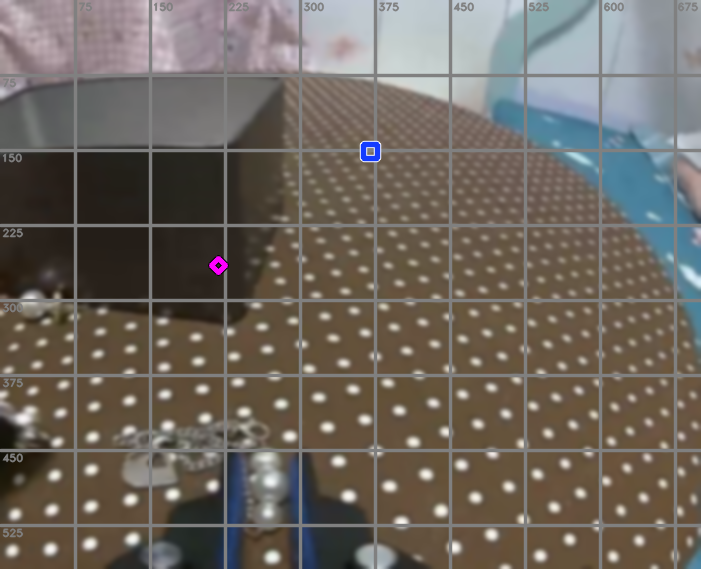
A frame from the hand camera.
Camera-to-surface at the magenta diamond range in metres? 0.155 meters
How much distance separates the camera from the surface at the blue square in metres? 0.311 meters
